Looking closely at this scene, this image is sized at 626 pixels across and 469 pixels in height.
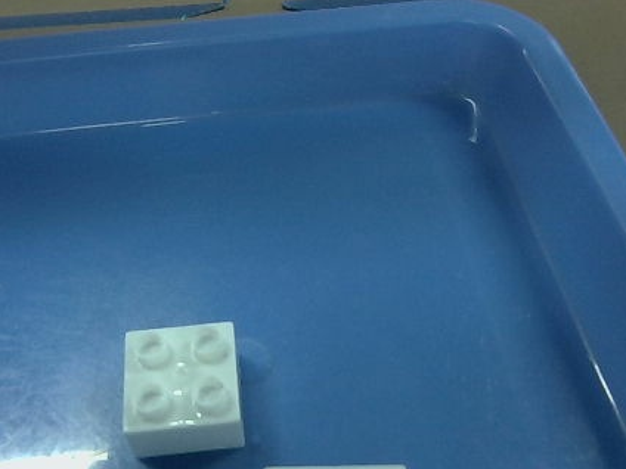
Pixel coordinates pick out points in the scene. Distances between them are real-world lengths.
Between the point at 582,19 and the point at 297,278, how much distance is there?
202 mm

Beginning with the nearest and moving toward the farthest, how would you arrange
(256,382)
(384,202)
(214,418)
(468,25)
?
(214,418) < (256,382) < (384,202) < (468,25)

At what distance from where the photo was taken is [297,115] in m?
0.29

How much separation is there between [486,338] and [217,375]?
0.09 metres

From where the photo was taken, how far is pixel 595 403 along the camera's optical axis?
8.27 inches

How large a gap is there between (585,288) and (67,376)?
169mm

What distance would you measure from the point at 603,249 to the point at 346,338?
8.7 cm

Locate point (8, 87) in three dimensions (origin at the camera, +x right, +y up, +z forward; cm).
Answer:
(-11.8, 5.7, 26.6)

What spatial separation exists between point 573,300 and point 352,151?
0.10 m

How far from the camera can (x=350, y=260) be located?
0.796ft

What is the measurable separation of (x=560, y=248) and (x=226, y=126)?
137mm

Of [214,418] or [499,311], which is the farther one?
[499,311]

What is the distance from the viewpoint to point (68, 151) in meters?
0.27

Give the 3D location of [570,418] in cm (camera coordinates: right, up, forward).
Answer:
(7.8, -5.5, 20.7)

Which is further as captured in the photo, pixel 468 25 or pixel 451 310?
pixel 468 25

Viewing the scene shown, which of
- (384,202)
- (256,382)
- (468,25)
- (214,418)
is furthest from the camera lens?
(468,25)

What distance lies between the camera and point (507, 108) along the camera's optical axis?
10.89 inches

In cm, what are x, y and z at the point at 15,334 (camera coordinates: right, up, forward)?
(-9.8, -3.3, 22.1)

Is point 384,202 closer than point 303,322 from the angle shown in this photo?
No

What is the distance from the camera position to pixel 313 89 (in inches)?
11.30

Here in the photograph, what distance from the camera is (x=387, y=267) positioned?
24.1 centimetres

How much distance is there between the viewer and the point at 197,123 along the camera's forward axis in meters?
0.28

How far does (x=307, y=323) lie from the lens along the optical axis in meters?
0.23
